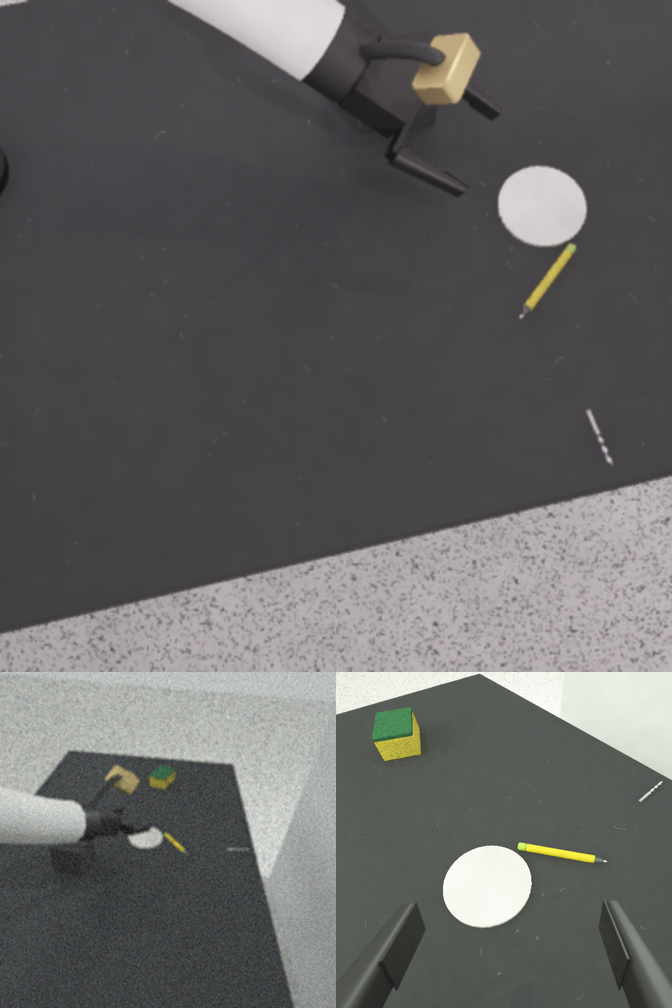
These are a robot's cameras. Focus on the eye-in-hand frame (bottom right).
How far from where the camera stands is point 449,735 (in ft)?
1.379

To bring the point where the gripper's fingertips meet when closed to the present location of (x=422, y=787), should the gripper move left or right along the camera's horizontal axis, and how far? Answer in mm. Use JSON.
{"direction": "left", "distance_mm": 116}

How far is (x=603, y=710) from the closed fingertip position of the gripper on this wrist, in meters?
0.771

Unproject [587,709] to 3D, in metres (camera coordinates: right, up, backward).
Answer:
(0.267, 0.416, -0.723)

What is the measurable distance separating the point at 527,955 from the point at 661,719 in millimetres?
650

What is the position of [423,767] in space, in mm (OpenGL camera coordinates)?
(-121, 111, -368)

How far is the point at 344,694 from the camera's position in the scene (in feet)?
7.184

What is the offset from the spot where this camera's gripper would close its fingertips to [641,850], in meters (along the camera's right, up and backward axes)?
(0.147, 0.022, -0.137)

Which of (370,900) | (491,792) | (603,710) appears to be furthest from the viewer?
(603,710)

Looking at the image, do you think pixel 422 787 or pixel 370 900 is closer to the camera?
pixel 370 900

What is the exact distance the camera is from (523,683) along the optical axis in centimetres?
208.1

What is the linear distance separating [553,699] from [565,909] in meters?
2.053

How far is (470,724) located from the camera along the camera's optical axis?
43.8 centimetres

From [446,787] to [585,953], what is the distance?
0.875 feet

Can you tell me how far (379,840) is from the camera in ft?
0.942

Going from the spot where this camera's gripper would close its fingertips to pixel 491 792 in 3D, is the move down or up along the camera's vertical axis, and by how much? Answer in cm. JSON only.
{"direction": "up", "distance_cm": 9.8}

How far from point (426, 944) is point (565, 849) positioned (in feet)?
0.537

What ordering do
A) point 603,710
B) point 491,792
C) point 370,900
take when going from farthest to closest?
point 603,710, point 491,792, point 370,900

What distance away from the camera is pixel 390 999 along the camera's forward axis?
7.38 inches

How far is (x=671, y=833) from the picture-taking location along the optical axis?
0.252 meters

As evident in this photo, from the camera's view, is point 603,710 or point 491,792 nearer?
point 491,792

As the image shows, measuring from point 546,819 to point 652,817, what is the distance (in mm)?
128

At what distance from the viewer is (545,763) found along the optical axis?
0.349 metres

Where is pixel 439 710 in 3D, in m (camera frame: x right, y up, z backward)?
(-0.128, 0.259, -0.481)

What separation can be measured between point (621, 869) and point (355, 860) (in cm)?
28.7

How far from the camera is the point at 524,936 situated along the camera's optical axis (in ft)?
0.667
